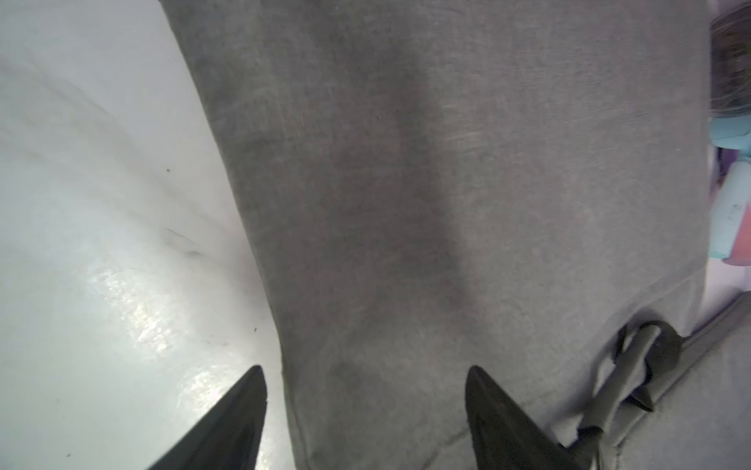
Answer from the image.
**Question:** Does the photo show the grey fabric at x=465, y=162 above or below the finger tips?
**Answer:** above

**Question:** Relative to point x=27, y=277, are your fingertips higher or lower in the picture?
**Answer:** lower

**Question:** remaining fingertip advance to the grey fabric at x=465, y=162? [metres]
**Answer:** 0.067 m

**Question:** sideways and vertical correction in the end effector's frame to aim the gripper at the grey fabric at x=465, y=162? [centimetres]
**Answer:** 4.6 cm right and 5.9 cm up

